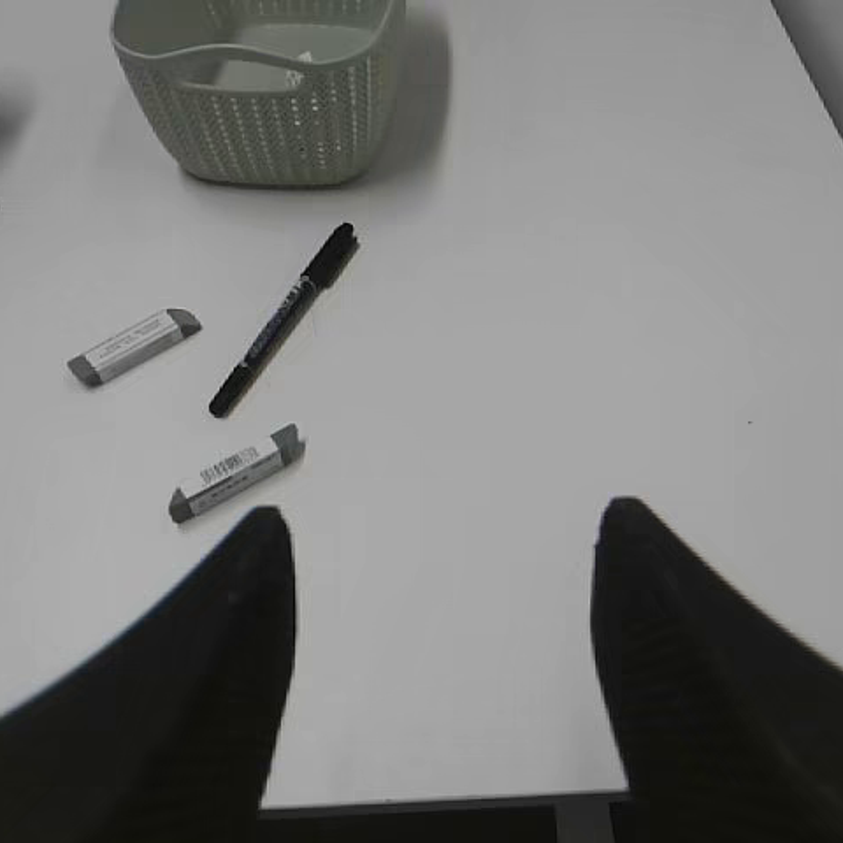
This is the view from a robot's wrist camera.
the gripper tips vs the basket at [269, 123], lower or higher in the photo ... lower
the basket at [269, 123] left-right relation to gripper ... left
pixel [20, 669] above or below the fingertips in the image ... below
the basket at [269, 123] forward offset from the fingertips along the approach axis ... 38.3 centimeters
